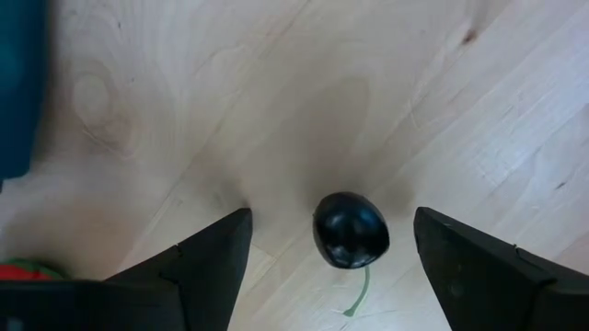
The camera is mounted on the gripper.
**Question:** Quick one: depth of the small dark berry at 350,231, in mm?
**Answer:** 96 millimetres

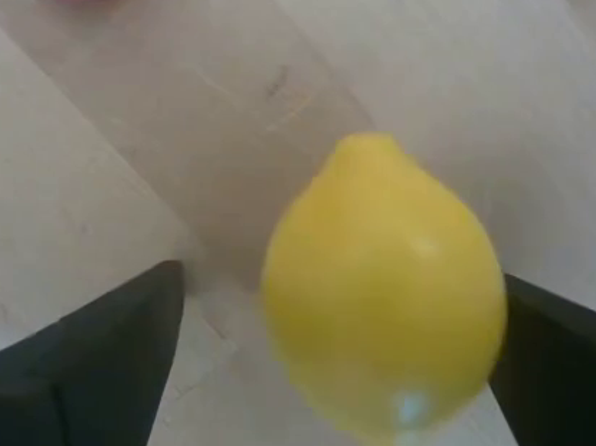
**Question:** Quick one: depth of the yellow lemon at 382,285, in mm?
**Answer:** 72 millimetres

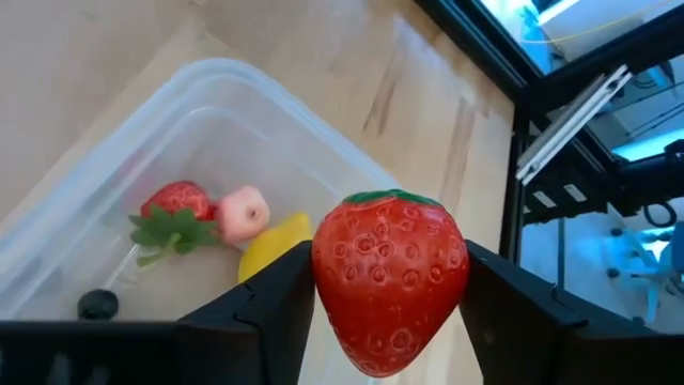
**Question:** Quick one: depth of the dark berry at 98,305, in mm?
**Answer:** 145 millimetres

